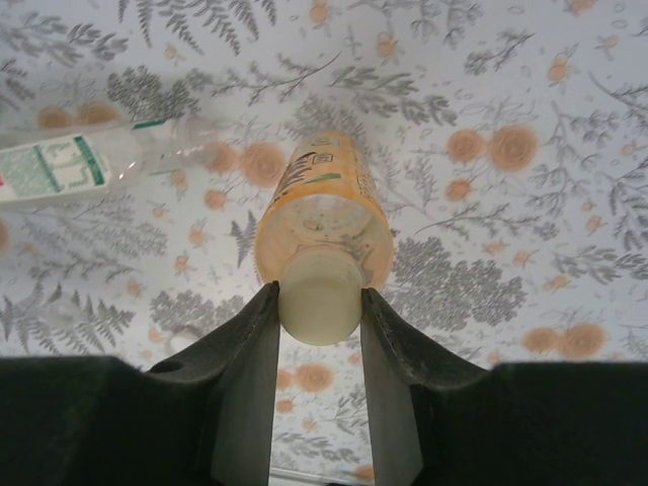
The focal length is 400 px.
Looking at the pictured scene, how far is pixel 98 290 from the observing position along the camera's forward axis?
1.352 feet

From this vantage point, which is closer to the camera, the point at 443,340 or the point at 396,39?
the point at 396,39

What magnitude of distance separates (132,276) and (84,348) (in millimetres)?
117

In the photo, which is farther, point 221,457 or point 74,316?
point 74,316

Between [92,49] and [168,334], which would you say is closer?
[92,49]

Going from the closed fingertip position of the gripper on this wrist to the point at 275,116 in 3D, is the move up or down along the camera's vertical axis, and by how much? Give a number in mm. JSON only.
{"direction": "up", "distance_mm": 125}

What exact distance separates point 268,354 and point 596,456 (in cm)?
9.3

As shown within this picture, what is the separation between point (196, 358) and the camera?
0.078 meters

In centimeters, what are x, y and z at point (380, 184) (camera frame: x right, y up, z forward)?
(4.8, 5.1, 35.7)

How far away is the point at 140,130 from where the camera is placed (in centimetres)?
30.3

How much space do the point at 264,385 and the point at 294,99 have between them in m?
0.277

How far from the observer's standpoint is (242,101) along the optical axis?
1.102 feet

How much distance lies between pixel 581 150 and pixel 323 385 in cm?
34.2

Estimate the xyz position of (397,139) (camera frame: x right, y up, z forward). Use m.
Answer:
(0.061, 0.088, 0.341)

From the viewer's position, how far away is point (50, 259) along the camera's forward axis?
0.402m

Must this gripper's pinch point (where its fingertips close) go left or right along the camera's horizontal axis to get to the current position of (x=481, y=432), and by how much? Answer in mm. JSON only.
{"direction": "right", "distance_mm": 19}

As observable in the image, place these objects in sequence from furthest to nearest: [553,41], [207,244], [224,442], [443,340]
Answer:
1. [443,340]
2. [207,244]
3. [553,41]
4. [224,442]

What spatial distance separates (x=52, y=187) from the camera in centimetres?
31.0

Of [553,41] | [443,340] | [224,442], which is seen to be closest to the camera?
[224,442]

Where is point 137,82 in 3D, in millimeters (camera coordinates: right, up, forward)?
(-160, 134, 334)

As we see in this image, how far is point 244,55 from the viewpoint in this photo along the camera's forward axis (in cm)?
32.2

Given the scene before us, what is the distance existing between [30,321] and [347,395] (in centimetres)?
35.8

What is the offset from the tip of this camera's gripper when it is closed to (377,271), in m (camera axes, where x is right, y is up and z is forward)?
(0.024, 0.006, 0.022)

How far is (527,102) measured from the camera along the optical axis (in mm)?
326

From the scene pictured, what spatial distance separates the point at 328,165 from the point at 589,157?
271mm

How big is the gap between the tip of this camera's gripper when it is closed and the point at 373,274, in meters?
0.032

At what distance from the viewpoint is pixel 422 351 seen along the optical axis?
0.083 metres
